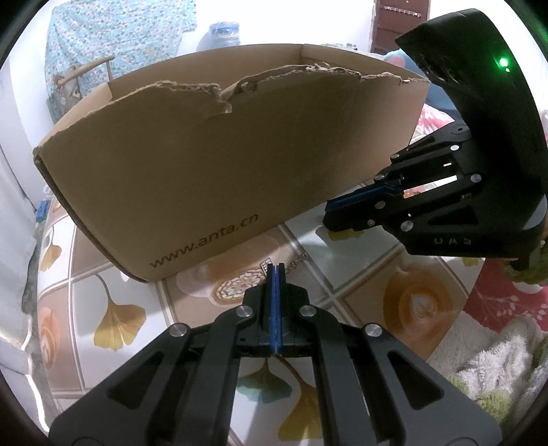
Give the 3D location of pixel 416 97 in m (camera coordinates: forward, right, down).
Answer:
(0.135, 0.128, -0.110)

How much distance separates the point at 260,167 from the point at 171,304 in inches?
4.08

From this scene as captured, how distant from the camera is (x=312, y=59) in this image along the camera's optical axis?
0.250m

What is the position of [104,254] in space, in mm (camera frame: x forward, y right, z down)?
(85, -93, 19)

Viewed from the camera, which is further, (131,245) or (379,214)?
(379,214)

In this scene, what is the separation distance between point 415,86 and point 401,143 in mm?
68

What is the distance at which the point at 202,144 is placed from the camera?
0.079 metres

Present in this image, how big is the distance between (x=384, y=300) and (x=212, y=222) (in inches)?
4.77

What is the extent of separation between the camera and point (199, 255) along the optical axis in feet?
0.430

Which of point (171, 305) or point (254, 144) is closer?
point (254, 144)

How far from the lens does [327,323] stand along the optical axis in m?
0.071

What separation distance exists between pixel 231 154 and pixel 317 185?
7.7cm

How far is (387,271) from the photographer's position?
0.438 ft

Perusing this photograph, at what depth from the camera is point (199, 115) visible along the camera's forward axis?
69 mm

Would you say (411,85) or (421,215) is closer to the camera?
(421,215)

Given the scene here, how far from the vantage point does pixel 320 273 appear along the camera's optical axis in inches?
5.35

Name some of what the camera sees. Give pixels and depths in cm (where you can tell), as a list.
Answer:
- tablecloth (116,323): 10.3 cm
- water jug (219,34)
- brown cardboard box (206,154): 8.4 cm

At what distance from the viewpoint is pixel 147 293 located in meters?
0.121
